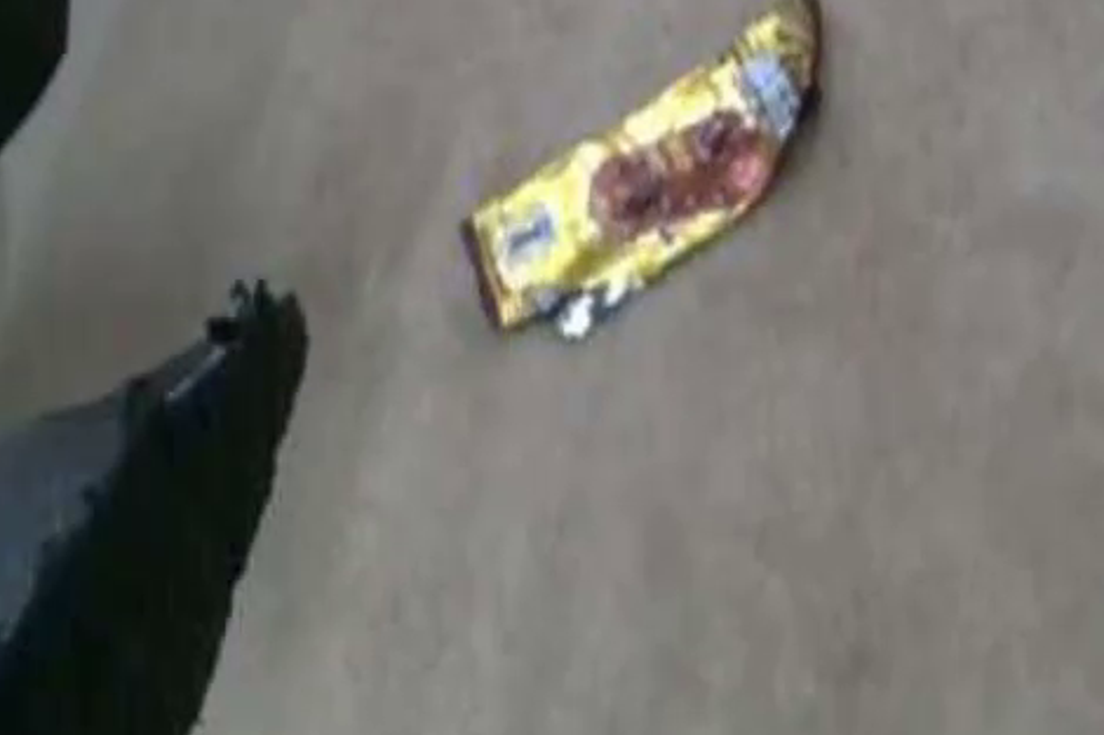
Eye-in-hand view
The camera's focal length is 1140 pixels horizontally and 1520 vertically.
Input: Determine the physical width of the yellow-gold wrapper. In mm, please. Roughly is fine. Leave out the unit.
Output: 72
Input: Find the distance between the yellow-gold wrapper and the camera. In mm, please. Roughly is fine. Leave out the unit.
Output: 583
